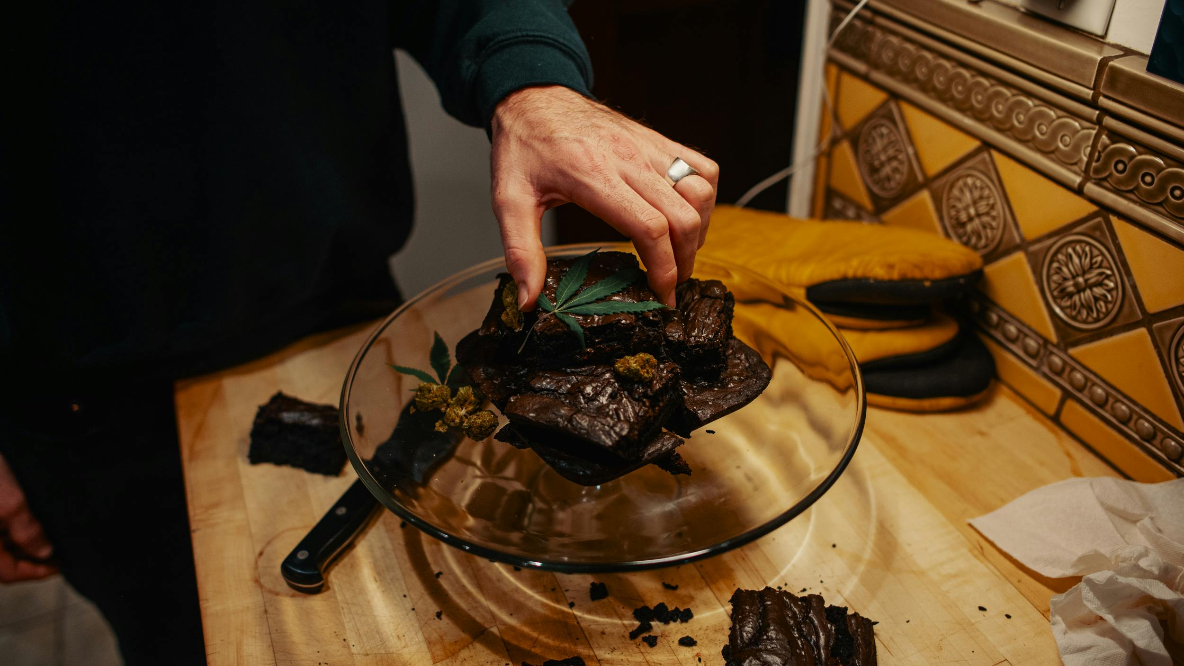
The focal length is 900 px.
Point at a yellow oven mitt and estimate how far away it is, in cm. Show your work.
Position in the image: (847, 265)
Opposite edges: (707, 238), (970, 286)
Span in the image = √((970 − 707)² + (286 − 238)²) = 267 px
True span ≈ 19.3 cm
Depth = focal length × true span ÷ span in the image = 900 × 19.3 ÷ 267 = 65.1 cm
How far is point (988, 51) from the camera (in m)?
0.624
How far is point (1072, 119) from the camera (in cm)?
57.4
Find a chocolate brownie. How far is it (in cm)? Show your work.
Position in the image: (595, 326)
Opposite edges: (462, 362), (659, 312)
Span in the image = √((659 − 462)² + (362 − 312)²) = 203 px
True span ≈ 10.8 cm
Depth = focal length × true span ÷ span in the image = 900 × 10.8 ÷ 203 = 47.9 cm
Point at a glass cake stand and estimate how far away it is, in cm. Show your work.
Position in the image: (625, 508)
Opposite edges: (348, 450), (860, 433)
Span in the image = √((860 − 348)² + (450 − 433)²) = 512 px
True span ≈ 28.7 cm
Depth = focal length × true span ÷ span in the image = 900 × 28.7 ÷ 512 = 50.4 cm
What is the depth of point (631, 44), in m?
0.764
